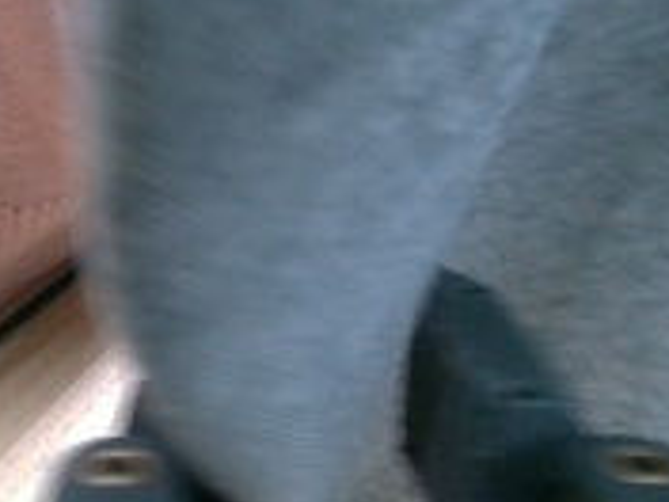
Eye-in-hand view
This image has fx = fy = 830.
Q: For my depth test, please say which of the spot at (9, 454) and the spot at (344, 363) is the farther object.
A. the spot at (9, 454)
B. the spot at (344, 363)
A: A.
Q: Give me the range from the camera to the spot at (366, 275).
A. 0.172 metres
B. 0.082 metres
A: B.
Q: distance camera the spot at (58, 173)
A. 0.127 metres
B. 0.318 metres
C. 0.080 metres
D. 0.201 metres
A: D.
